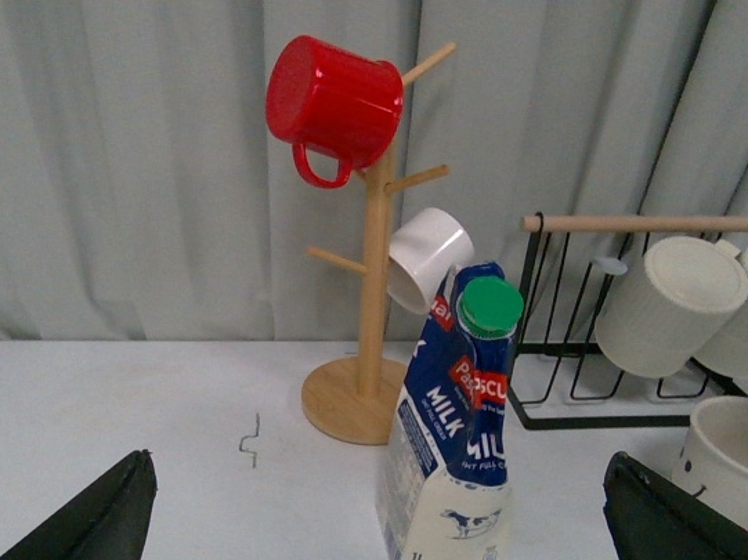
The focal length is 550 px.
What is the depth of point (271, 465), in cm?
45.9
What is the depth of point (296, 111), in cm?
34.7
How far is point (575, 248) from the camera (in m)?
0.52
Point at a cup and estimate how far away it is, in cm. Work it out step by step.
Pixel: (333, 104)
Endpoints: (307, 181), (350, 53)
Apparent size = √((350 − 307)² + (181 − 53)²) = 135 px
Real size ≈ 8.4 cm
Depth = focal length × real size / apparent size = 550 × 8.4 / 135 = 34.2 cm
